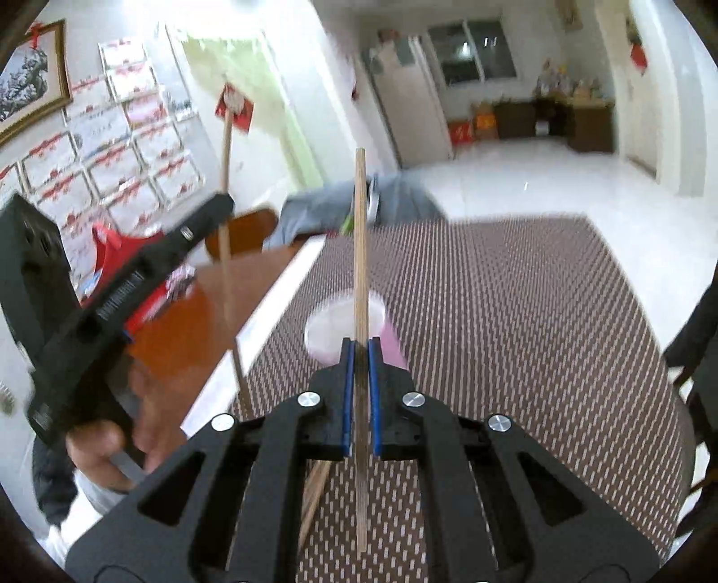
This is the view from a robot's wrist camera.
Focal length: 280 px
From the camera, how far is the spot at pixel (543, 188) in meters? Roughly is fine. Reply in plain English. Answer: The camera is separated from the spot at pixel (543, 188) by 2.1 meters.
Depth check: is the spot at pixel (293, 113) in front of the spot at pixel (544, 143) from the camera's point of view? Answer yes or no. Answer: yes
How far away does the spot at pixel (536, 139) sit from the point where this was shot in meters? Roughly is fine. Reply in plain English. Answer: The camera sees the spot at pixel (536, 139) at a depth of 3.3 meters.
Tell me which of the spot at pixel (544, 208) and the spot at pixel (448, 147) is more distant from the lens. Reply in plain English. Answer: For the spot at pixel (544, 208) versus the spot at pixel (448, 147), the deeper object is the spot at pixel (448, 147).
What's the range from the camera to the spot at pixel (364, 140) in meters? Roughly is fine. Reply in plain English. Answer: The spot at pixel (364, 140) is at a depth of 2.8 meters.
